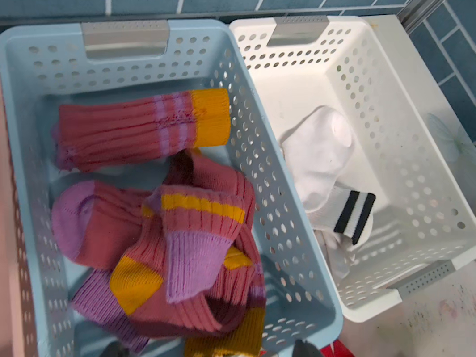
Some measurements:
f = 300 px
If the arm jogs its gripper a bit to the right in the camera image, does that move it away from or toward the white sock at (318, 146)?
Toward.
If the image gets a direction arrow showing which way the white sock at (318, 146) must move to reach the gripper, does it point right or left?
Left.
Panning which way, left or right, would be sensible if you want the blue basket at (101, 62) centred in the shot?
Left.
